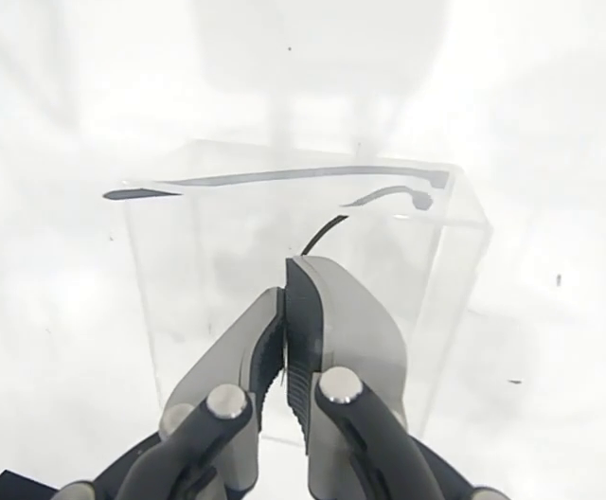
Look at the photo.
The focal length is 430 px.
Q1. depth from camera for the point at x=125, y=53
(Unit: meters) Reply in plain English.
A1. The point at x=125, y=53 has a depth from the camera of 0.137 m.

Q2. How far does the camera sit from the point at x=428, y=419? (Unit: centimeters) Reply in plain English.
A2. The point at x=428, y=419 sits 18.1 cm from the camera.

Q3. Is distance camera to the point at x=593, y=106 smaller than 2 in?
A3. No

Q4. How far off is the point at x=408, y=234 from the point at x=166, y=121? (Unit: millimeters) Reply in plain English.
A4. The distance separating the point at x=166, y=121 and the point at x=408, y=234 is roughly 90 mm.

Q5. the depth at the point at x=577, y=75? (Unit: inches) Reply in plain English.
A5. Looking through the camera, the point at x=577, y=75 is about 4.5 in away.

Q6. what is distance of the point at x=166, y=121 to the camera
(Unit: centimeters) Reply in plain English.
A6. Measured from the camera, the point at x=166, y=121 is 14.5 cm away.

